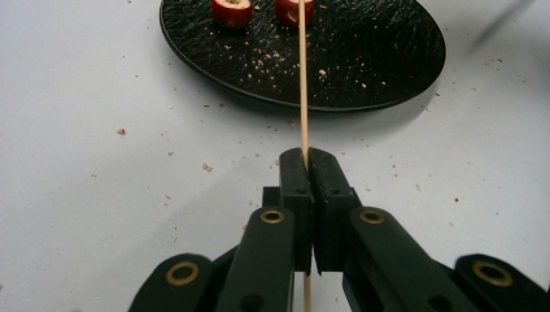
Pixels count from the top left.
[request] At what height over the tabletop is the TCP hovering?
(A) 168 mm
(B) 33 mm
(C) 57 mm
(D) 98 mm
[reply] (B) 33 mm
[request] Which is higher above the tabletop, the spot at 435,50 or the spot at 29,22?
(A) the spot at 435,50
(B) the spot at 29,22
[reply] (A) the spot at 435,50
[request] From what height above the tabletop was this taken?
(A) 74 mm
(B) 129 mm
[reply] (B) 129 mm
